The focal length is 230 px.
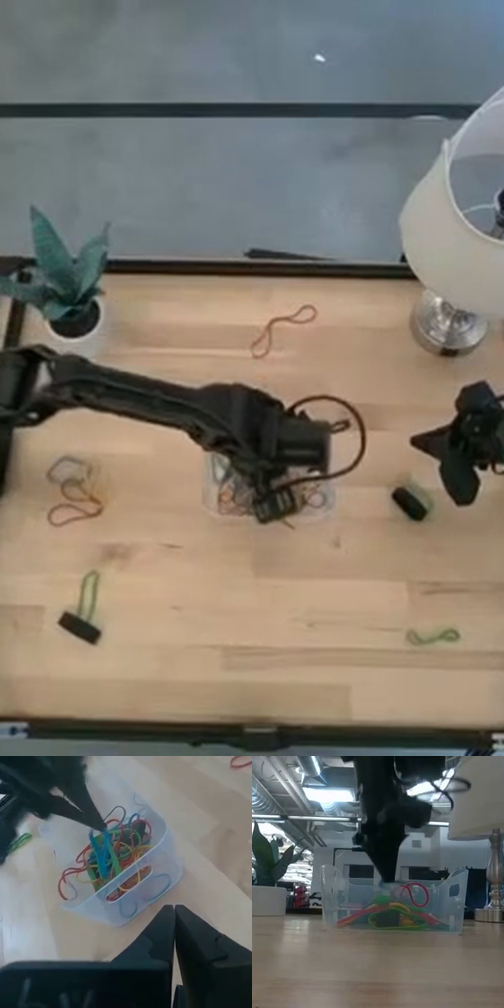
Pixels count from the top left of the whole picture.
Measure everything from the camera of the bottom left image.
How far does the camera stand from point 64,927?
34.0 cm

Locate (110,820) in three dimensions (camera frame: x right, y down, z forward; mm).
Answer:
(-27, -109, 412)

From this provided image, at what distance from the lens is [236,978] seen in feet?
0.149

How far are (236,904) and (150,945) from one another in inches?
7.60

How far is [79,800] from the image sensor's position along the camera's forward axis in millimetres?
258

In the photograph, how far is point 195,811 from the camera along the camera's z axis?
32.2 centimetres

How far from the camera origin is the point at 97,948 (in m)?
0.291

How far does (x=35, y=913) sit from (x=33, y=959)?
77mm

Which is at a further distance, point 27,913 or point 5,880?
point 5,880

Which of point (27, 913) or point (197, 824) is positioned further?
point (27, 913)

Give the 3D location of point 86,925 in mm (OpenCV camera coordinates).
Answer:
(-53, 60, 319)

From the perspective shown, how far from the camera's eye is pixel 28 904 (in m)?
0.411

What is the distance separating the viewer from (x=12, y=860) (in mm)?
521

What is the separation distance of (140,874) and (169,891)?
6.0 centimetres

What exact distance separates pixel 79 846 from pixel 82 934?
0.572 ft

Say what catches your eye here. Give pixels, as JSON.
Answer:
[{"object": "blue band", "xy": [101, 850]}]

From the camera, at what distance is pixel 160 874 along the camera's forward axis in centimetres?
25.5

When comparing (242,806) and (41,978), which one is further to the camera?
(242,806)
